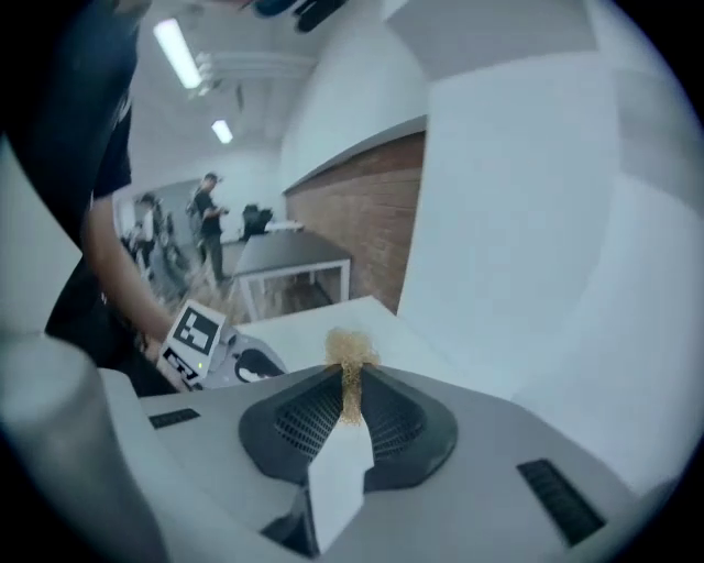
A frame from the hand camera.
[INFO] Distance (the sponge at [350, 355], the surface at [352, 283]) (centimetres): 113
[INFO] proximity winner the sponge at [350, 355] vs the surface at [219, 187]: sponge at [350, 355]
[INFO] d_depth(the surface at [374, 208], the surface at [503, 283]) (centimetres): 61
